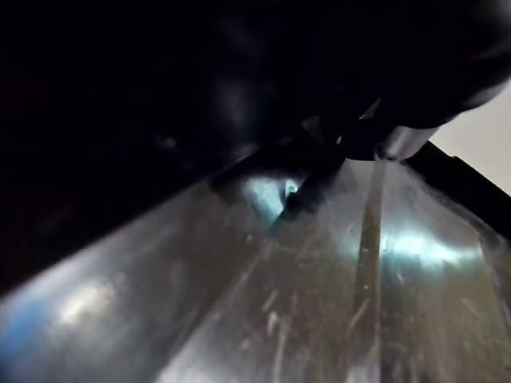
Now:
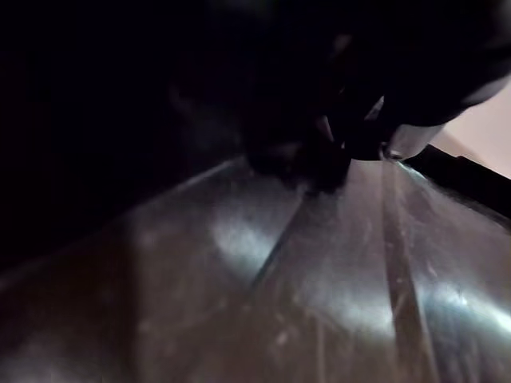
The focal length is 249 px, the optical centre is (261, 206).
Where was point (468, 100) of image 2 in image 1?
on the gripper
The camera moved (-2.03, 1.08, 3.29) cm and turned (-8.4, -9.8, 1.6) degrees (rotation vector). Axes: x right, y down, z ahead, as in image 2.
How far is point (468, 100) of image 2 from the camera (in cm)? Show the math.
Match in image 1: it moves with the camera, so can't triangulate
Depth ≈ 9.4 cm
